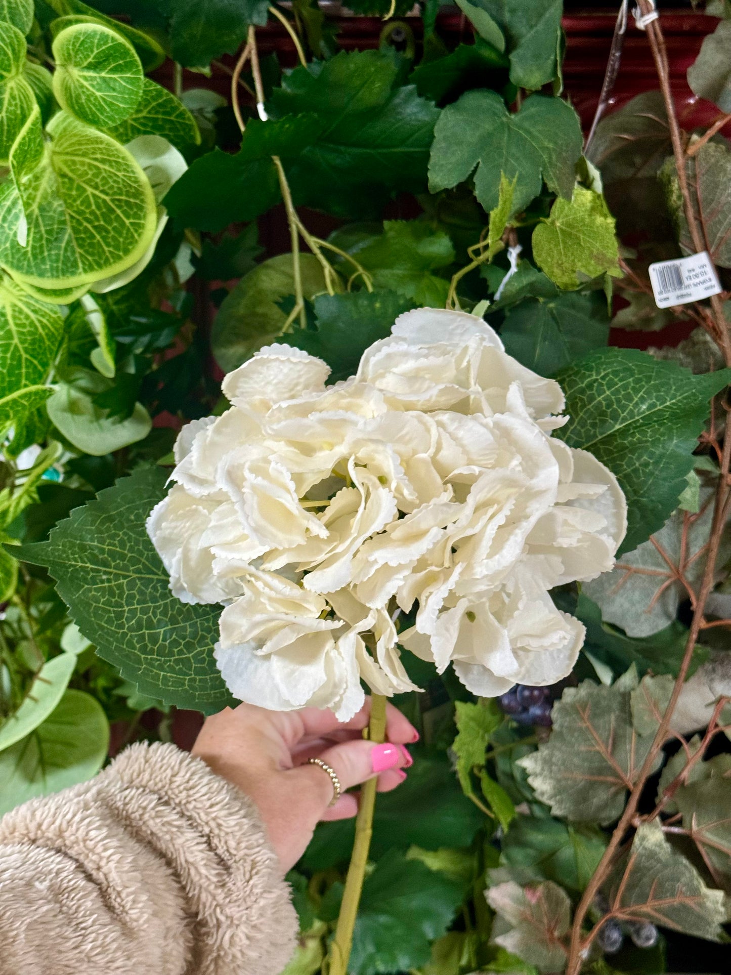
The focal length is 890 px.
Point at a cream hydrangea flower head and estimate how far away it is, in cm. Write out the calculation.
Pixel: (385, 519)
Edge pixels: (155, 546), (619, 492)
Apparent size = √((619 - 155)² + (546 - 492)²) = 467 px
True size ≈ 18.2 cm
Distance = focal length · true size / apparent size = 890 · 18.2 / 467 = 34.7 cm
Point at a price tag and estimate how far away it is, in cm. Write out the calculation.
Pixel: (683, 280)
Edge pixels: (652, 287), (716, 274)
Apparent size = √((716 - 652)² + (287 - 274)²) = 65 px
True size ≈ 3.7 cm
Distance = focal length · true size / apparent size = 890 · 3.7 / 65 = 50.7 cm
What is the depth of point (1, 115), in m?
0.412
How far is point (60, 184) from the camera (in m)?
0.438
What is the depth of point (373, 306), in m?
0.402
